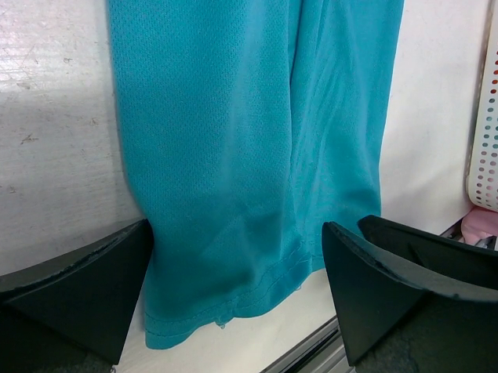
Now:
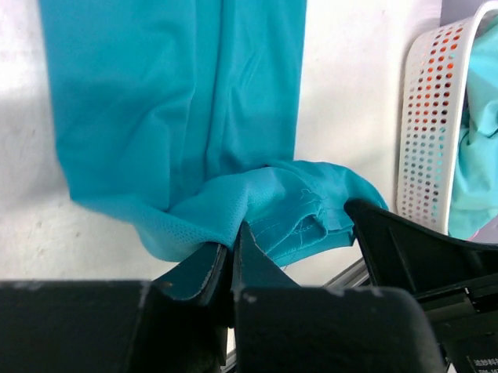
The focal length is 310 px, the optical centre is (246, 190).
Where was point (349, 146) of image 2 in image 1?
[434, 90]
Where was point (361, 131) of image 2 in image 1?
[446, 73]
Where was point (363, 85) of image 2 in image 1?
[455, 11]
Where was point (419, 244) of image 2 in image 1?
moved
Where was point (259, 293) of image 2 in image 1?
on the gripper
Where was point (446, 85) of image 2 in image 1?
out of view
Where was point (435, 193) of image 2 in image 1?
out of view
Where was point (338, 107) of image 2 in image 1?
[429, 32]
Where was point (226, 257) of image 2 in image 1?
on the gripper
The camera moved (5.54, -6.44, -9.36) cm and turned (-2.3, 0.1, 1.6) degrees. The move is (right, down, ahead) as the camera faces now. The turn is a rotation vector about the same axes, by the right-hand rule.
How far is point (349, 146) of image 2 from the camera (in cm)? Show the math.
Same point in image 1: (434, 90)
Lens distortion: small
With the camera's turn undone = (434, 90) rotated by (2.3, -0.1, -1.6) degrees = (433, 71)
Parallax in x = 433 - 349 = 84 px
Pixels from centre = 433 - 246 = 187 px
Depth = (focal length × move right - pixels from centre × move ahead) / parallax = (310 × 5.54 - 187 × (-9.36)) / 84 = (1717.4 - (-1750.32)) / 84 = 3467.72 / 84 = 41.3 cm
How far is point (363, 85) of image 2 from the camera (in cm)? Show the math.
Same point in image 1: (455, 11)
Lens distortion: small
With the camera's turn undone = (455, 11) rotated by (2.3, -0.1, -1.6) degrees = (454, -12)
Parallax in y = -12 - 85 = -97 px
Pixels from centre = -12 - 190 = -202 px
Depth = (focal length × move down - pixels from centre × move ahead) / parallax = (310 × (-6.44) - (-202) × (-9.36)) / (-97) = (-1996.4 - 1890.72) / (-97) = -3887.12 / (-97) = 40.1 cm
